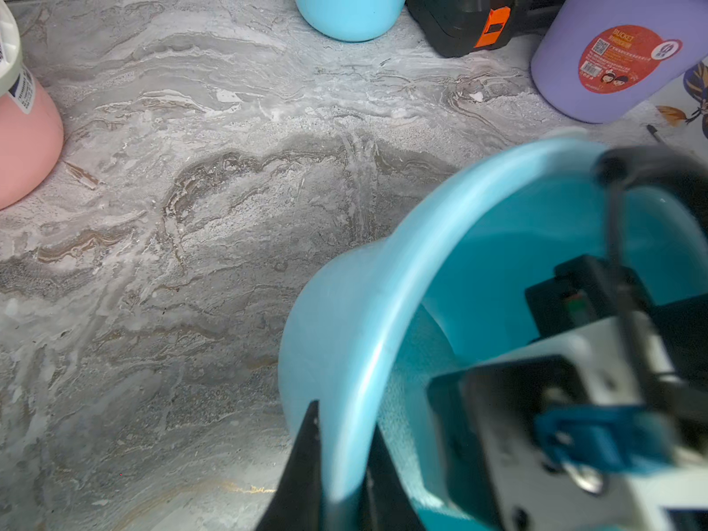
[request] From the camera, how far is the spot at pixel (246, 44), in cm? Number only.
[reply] 33.3
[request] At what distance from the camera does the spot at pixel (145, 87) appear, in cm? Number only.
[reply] 31.0
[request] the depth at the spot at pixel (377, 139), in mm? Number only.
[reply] 343
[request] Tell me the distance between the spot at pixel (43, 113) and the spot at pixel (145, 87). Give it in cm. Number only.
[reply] 9.6
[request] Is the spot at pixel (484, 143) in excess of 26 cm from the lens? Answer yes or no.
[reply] Yes
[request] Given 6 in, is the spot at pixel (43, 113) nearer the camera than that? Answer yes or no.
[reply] No
